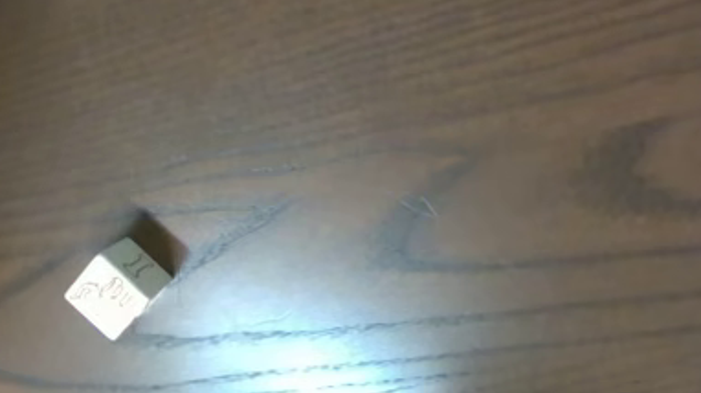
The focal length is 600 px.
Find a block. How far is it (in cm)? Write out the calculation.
Pixel: (120, 281)
Endpoints: (86, 318), (148, 255)
Size in the image = sqrt((148 - 86)^2 + (318 - 255)^2) = 88 px
Real size: about 3.9 cm
Depth = focal length * real size / size in the image = 600 * 3.9 / 88 = 26.6 cm
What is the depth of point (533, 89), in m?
0.241
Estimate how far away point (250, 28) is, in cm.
25.5
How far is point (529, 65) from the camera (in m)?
0.239
